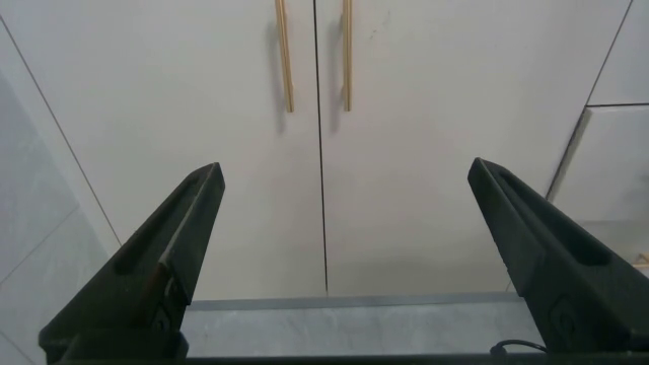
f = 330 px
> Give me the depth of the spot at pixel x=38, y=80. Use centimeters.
approximately 45 cm
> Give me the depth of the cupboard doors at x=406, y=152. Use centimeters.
approximately 52 cm
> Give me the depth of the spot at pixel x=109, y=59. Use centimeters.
approximately 44 cm
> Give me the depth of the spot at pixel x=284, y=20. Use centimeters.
approximately 39 cm
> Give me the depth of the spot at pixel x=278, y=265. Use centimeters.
approximately 67 cm
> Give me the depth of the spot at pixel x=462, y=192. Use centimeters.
approximately 57 cm
